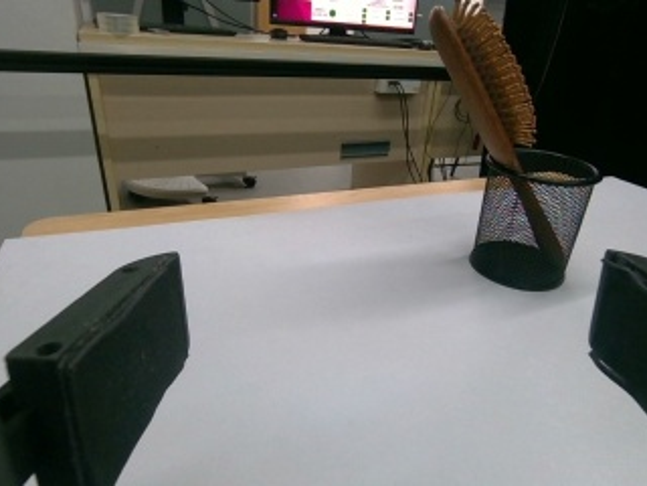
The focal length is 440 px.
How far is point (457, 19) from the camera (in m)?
0.302
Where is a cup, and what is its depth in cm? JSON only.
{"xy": [534, 199], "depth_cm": 33.2}
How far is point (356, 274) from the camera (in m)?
0.368
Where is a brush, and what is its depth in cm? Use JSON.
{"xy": [472, 45], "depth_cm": 30.1}
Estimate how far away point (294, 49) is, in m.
1.377
